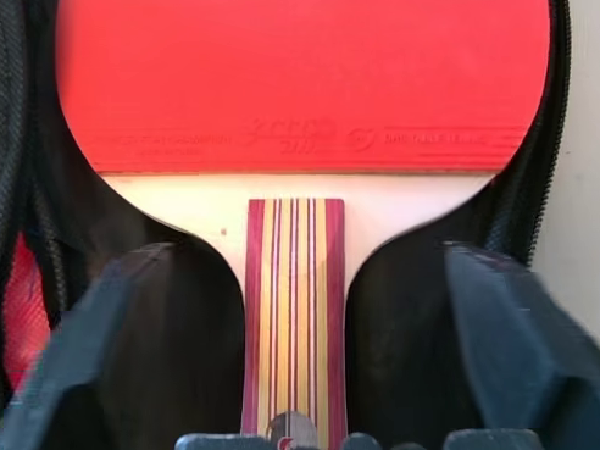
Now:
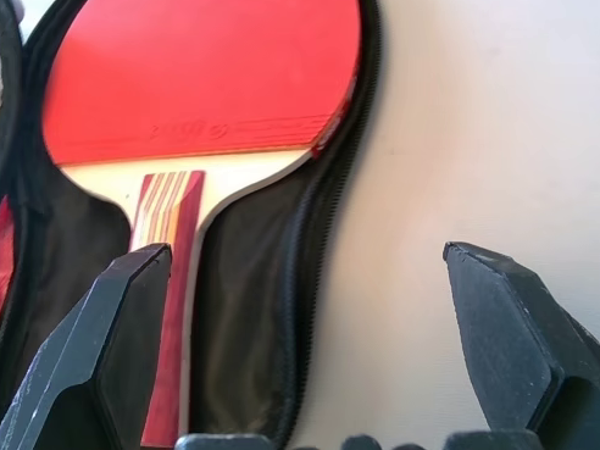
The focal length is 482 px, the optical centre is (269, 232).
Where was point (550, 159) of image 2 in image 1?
out of view
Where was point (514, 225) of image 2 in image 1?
out of view
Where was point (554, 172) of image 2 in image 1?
out of view
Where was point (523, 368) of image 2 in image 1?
on the gripper
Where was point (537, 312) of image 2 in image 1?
on the gripper
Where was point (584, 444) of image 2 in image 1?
on the gripper
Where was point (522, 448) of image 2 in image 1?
on the gripper
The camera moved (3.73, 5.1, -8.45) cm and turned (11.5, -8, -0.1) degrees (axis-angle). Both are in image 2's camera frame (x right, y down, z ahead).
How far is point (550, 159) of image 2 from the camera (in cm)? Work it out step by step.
Same point in image 1: out of view, so can't triangulate
Estimated depth ≈ 16.8 cm
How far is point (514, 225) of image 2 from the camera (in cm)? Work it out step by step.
Same point in image 1: out of view, so can't triangulate
Estimated depth ≈ 16.2 cm
